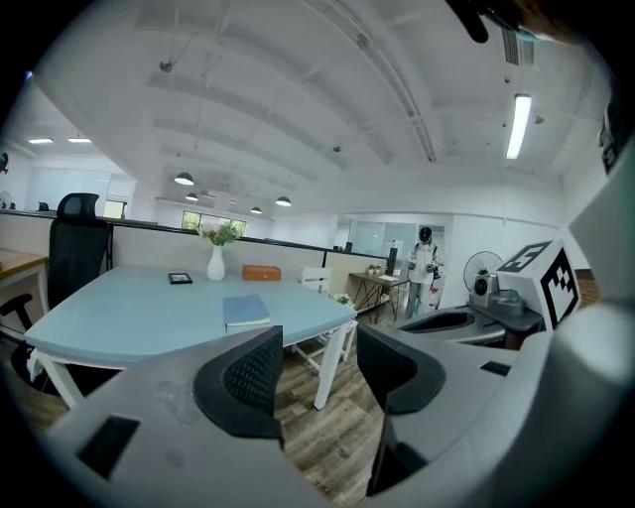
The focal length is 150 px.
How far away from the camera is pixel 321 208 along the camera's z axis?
4900 mm

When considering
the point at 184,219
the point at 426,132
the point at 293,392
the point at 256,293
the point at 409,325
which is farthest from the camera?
the point at 184,219

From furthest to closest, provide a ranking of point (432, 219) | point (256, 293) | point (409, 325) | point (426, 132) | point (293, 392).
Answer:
point (432, 219) > point (426, 132) > point (293, 392) > point (256, 293) > point (409, 325)

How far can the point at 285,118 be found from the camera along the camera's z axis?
2.522 metres

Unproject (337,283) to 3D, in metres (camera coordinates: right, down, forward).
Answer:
(0.223, 0.362, 1.842)

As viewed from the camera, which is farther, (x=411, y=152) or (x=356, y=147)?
(x=356, y=147)

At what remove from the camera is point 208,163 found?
3.707 metres

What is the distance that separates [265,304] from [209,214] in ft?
20.772

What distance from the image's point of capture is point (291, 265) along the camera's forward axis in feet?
4.413

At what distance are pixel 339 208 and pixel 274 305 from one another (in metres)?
4.208

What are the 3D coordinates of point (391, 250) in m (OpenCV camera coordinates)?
(1.685, -0.089, 3.344)

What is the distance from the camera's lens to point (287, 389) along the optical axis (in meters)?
0.838

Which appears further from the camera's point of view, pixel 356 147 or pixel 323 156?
pixel 323 156

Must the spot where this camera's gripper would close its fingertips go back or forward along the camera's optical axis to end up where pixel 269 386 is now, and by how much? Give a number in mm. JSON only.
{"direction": "back", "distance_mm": 43}

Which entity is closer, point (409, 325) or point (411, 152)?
point (409, 325)

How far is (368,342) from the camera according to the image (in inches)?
3.13

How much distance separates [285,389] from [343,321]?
2.524 ft

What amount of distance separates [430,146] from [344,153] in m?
2.132

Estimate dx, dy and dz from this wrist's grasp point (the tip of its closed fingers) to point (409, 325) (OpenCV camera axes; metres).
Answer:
(0.078, 0.016, 0.014)

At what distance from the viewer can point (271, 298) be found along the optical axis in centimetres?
69.5

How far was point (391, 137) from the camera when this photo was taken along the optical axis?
2525 millimetres

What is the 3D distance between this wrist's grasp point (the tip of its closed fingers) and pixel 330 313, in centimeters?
57.5

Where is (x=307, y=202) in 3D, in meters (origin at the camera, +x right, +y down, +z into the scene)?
(-0.473, -1.902, 5.361)

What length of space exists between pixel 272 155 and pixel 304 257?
3.967m

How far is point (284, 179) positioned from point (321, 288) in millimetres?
5126

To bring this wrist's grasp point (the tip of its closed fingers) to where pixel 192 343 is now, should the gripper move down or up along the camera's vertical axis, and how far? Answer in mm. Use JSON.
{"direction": "down", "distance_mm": 173}

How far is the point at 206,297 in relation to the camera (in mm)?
538
